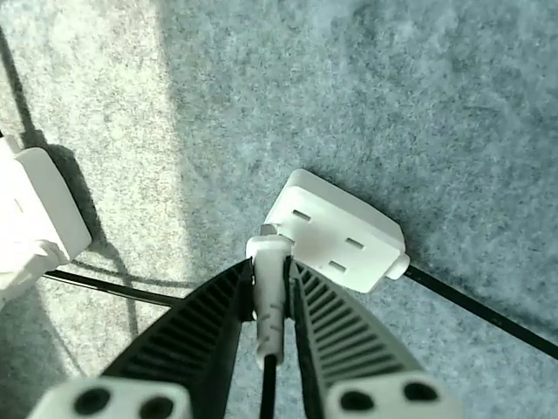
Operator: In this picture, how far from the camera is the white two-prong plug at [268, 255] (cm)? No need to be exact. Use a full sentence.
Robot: The range from the camera to the white two-prong plug at [268, 255] is 13 centimeters.
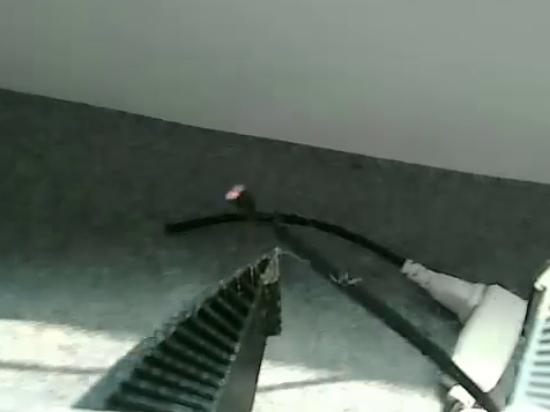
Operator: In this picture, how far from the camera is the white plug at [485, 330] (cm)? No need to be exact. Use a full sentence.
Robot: The range from the camera to the white plug at [485, 330] is 24 centimeters.
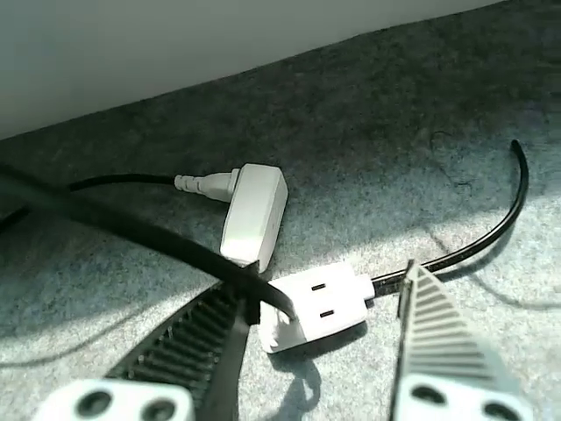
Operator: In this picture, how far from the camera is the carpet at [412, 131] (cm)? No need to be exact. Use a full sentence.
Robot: The range from the camera to the carpet at [412, 131] is 22 centimeters.
